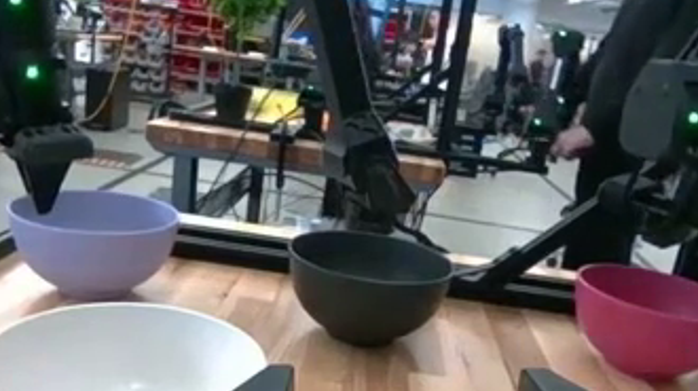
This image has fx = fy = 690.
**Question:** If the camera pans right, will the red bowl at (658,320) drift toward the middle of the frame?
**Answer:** Yes.

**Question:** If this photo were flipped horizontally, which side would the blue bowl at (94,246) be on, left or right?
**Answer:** Right.

